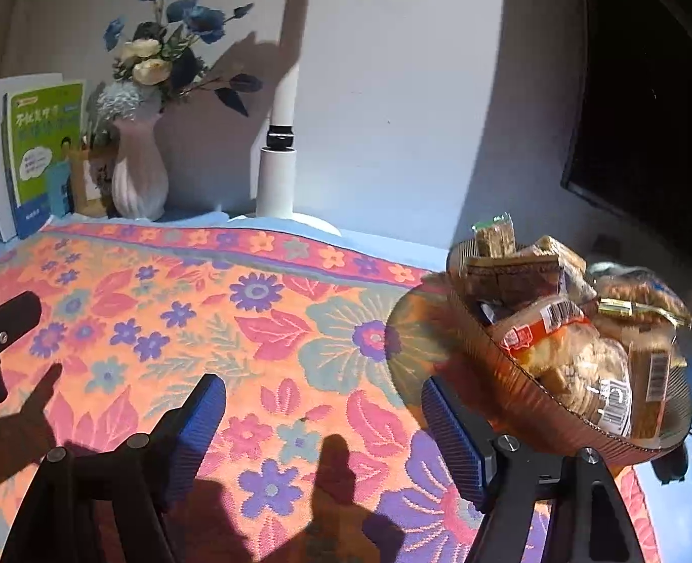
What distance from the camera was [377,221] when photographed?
0.459 meters

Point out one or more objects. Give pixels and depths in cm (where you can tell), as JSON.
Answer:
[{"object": "dark monitor", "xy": [652, 110]}, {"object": "amber ribbed bowl", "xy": [500, 363], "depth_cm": 14.4}, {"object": "floral cloth", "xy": [232, 323], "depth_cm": 23.4}]

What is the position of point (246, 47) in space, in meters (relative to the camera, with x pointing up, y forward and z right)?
(0.339, 0.337, -0.133)

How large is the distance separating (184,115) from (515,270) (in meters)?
0.484

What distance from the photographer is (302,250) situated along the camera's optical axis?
0.319m

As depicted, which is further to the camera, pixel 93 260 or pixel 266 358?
pixel 93 260

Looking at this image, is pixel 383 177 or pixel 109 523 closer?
pixel 109 523

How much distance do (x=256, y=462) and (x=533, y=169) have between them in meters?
0.491

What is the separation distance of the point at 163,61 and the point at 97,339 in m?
0.354

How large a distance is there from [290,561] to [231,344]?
6.11 inches

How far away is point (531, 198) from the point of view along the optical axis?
16.14 inches

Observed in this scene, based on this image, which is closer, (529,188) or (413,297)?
(413,297)

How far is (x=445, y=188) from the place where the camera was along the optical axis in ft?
1.392

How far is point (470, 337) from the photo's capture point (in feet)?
0.570

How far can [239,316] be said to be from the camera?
0.795 feet

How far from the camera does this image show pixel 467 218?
17.38 inches

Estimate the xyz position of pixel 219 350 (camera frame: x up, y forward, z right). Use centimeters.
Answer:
(-4.9, 20.7, -9.0)

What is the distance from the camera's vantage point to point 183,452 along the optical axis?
0.221ft
